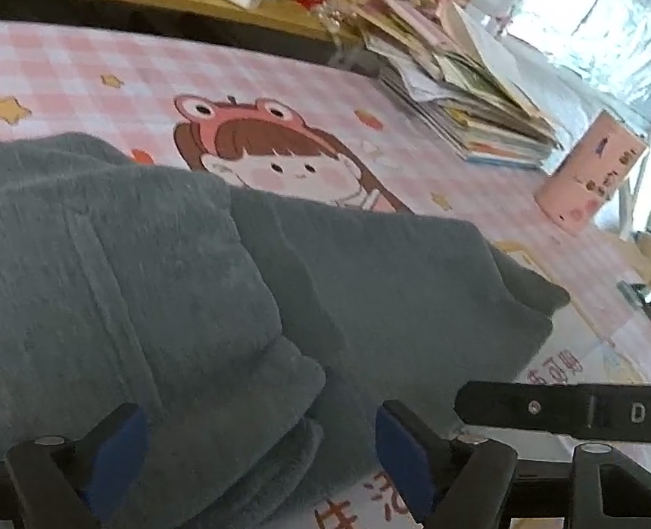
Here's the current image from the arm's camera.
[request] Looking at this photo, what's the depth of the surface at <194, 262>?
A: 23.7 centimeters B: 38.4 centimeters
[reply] A
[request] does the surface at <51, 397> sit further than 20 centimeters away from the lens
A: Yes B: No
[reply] B
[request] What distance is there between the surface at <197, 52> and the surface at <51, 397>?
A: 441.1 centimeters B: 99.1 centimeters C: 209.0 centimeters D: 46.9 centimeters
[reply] D
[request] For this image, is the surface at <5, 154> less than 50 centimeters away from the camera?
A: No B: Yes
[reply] B
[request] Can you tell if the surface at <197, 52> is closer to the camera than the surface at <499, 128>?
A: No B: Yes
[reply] B
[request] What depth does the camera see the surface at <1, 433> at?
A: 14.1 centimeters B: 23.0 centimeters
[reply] A
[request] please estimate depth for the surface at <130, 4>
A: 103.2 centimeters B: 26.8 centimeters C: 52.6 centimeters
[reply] C
